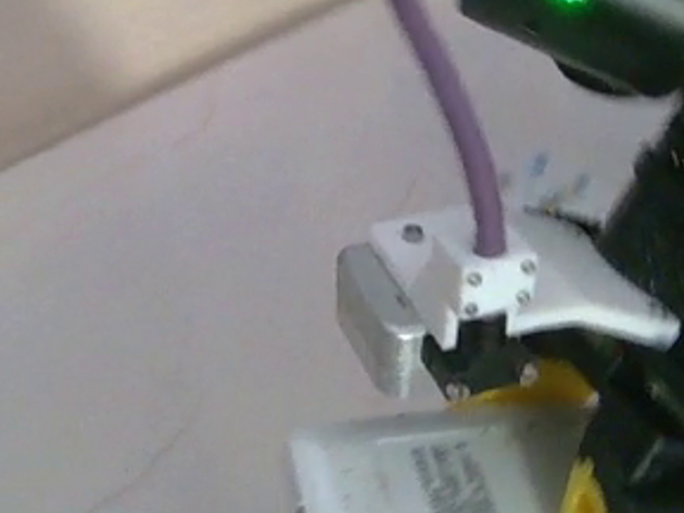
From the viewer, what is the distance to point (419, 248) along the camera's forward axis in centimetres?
25.2

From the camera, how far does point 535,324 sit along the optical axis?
9.52 inches

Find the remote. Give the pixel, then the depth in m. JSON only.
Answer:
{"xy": [433, 511], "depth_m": 0.286}

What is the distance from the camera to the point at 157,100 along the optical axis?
0.695 metres

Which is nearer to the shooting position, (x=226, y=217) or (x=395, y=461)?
(x=395, y=461)

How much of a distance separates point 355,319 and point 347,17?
546 millimetres

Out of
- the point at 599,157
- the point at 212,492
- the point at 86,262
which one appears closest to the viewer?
the point at 212,492

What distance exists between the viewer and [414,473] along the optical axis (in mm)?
291

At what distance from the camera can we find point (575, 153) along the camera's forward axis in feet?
2.025

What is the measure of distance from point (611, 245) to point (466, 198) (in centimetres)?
32.4

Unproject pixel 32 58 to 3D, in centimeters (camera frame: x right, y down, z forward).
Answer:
(-22.8, -14.5, 65.9)

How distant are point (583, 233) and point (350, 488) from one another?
0.103 m

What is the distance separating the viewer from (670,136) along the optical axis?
0.869 feet

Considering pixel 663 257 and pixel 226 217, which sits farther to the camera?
pixel 226 217

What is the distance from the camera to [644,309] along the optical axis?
0.843 ft

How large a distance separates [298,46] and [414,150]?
0.165 metres

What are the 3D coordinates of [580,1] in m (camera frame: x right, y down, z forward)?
(0.057, -0.061, 0.224)

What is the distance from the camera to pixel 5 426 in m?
0.490
